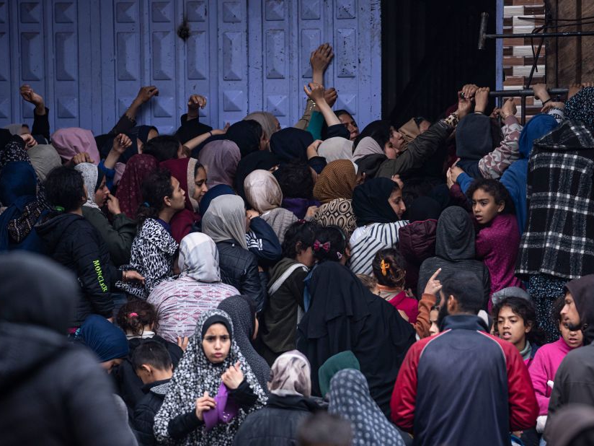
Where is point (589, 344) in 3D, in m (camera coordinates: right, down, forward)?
(1.48, 0.61, 9.81)

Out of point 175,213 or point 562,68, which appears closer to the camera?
point 175,213

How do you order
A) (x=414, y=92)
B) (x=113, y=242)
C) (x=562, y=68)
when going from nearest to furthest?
(x=113, y=242), (x=562, y=68), (x=414, y=92)

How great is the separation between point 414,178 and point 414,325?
3.26m

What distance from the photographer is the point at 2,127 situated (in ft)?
64.7

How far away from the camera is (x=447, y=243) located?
12852 mm

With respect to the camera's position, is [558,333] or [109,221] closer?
[558,333]

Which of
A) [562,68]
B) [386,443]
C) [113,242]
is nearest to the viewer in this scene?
[386,443]

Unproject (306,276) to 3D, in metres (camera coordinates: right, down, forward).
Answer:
(0.06, 0.35, 12.80)

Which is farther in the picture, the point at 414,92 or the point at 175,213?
the point at 414,92

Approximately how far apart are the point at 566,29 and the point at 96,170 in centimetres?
488

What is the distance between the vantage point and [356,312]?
11429 mm

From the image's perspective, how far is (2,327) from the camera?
17.7ft

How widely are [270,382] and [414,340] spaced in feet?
7.91

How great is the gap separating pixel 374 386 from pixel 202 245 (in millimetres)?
1783

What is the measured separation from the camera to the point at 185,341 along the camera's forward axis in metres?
12.1

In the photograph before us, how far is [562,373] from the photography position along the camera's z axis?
361 inches

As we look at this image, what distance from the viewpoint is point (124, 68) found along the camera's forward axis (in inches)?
781

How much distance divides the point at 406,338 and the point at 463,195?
2.59 metres

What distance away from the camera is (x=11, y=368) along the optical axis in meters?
5.31

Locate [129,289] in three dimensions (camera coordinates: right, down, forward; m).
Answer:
(-1.13, 0.45, 13.08)

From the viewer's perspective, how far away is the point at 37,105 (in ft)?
60.0

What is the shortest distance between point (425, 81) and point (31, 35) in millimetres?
7657
